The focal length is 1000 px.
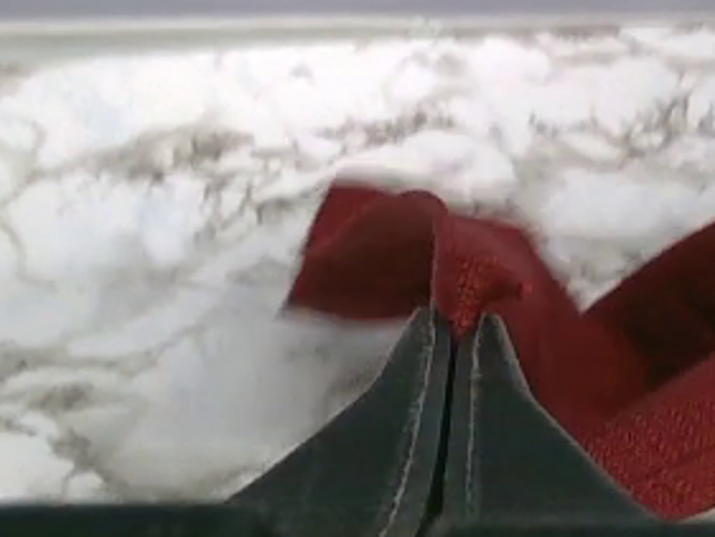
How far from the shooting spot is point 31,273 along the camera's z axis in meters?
0.580

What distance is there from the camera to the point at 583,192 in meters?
0.703

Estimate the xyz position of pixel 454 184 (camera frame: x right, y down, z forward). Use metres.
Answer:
(0.067, -0.057, 0.676)

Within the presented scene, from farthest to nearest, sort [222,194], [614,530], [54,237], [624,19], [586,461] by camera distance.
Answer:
1. [624,19]
2. [222,194]
3. [54,237]
4. [586,461]
5. [614,530]

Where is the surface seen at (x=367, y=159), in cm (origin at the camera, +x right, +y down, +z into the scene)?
(0.8, -7.3, 66.9)

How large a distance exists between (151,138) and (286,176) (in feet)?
0.279

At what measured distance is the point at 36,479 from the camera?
1.751ft

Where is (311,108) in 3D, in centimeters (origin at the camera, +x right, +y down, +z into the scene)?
(-2.9, -10.8, 67.5)

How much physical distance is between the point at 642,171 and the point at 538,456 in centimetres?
67.3

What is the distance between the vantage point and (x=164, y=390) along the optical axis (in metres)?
0.569

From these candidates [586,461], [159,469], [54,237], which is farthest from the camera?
[54,237]

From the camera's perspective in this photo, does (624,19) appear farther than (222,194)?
Yes

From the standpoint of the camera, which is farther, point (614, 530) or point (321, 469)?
point (321, 469)

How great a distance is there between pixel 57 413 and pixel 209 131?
0.199 metres

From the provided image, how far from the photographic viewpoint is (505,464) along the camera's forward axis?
8.7cm

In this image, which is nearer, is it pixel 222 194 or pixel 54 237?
pixel 54 237

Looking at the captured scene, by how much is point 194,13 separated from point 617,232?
0.328 metres

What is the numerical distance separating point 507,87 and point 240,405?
31.3 cm

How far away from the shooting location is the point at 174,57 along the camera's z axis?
665 mm

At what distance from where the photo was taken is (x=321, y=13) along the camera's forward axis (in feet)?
2.343

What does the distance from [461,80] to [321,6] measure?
0.369 ft

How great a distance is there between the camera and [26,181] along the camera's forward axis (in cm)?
60.2

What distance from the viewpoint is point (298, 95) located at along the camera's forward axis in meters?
0.677
